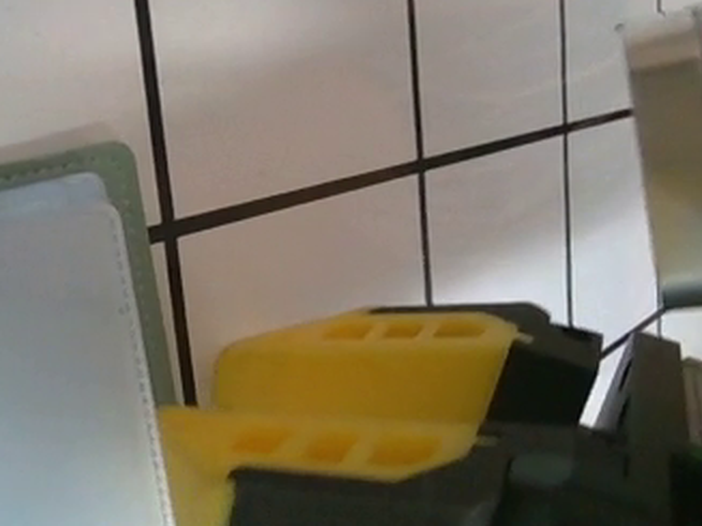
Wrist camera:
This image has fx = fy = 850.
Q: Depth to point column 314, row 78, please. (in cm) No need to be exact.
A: 22cm
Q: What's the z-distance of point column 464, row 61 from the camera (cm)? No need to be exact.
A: 27cm
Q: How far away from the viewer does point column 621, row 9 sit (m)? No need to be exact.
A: 0.37m
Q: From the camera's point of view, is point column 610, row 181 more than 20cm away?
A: yes
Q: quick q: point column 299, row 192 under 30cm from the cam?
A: yes
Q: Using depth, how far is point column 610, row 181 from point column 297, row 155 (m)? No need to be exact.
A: 0.20m
